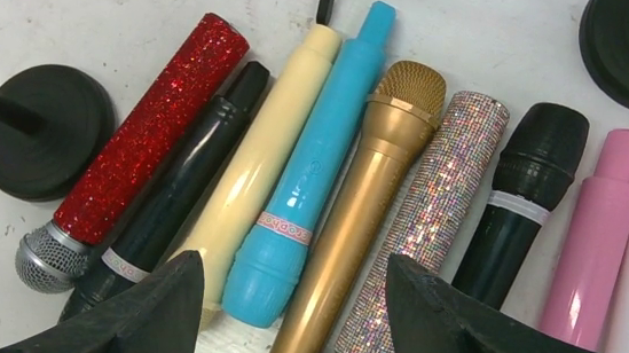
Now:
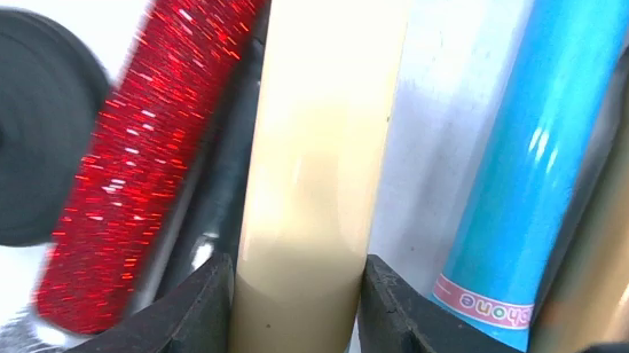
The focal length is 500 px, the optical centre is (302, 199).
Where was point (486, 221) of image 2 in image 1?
[290, 180]
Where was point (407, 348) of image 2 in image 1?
on the gripper
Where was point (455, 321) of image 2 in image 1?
on the gripper
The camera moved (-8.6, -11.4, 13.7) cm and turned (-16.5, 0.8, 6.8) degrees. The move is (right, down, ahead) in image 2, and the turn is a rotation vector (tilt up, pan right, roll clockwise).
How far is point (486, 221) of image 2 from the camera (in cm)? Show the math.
In image 1: (290, 180)
Lens distortion: small
Without the rotation = (290, 180) rotated by (16.5, -0.8, -6.8) degrees = (271, 32)
Shift in x = 271 - 486 = -215 px
Pixels from centre = 271 - 302 = -31 px
Depth = (focal length · move right - pixels from centre · move ahead) / shift = (500 · (-8.6) - (-31) · 13.7) / (-215) = (-4300 - (-424.7)) / (-215) = -3875.3 / (-215) = 18.0 cm
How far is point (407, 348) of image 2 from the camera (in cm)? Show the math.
In image 1: it moves with the camera, so can't triangulate
Depth ≈ 8.0 cm
